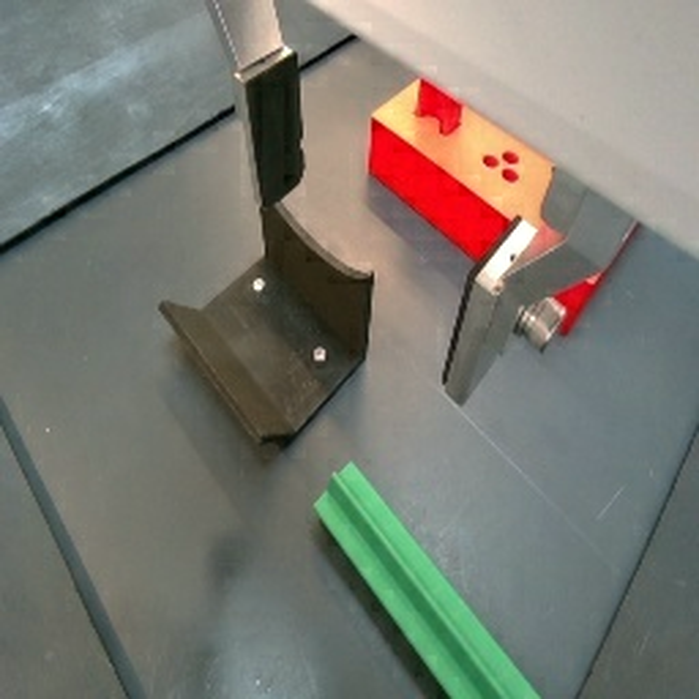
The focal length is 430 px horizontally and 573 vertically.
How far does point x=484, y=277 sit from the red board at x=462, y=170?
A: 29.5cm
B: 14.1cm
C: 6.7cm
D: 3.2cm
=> A
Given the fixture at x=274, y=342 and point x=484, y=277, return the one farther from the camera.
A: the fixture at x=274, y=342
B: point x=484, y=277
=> A
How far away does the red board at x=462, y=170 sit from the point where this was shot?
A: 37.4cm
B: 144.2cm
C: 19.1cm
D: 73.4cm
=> A
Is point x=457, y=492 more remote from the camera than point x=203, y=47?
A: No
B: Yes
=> A
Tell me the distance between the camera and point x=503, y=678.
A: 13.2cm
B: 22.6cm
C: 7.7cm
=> B
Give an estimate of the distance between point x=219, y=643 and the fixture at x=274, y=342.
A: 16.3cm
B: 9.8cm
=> A
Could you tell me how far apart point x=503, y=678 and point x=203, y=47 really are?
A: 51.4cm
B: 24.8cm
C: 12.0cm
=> A
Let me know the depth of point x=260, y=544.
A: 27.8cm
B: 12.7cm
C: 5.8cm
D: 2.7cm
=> A
